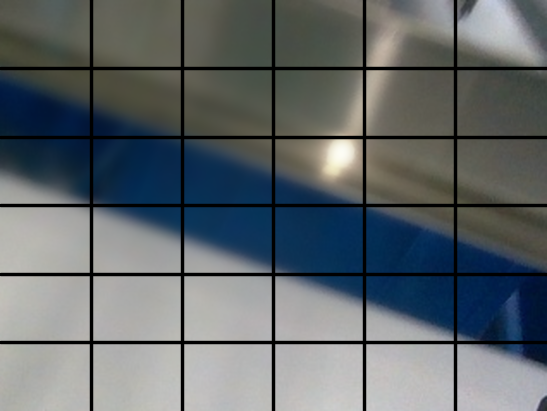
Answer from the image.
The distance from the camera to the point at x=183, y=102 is 388 millimeters.
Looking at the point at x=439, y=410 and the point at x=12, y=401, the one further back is the point at x=439, y=410.
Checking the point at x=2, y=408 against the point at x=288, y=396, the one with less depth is the point at x=2, y=408.
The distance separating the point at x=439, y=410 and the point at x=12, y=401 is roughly 241 millimeters.
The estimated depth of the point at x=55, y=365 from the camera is 344 millimeters.
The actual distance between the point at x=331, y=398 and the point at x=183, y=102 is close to 186 millimeters.
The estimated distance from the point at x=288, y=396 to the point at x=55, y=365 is 128 millimeters.
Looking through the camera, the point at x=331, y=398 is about 389 millimeters away.
